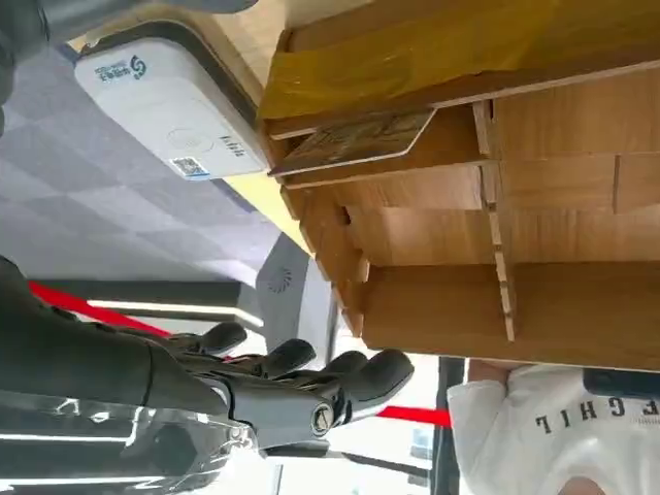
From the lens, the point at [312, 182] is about 0.22m away.
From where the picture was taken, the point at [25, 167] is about 2.12m away.
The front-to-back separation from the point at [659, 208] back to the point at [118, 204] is 2.16m.
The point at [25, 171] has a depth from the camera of 2.17m.
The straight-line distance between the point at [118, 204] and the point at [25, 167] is 0.48m.
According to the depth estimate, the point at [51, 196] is 2.41m from the camera.
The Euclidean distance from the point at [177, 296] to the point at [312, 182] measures 3.61m.
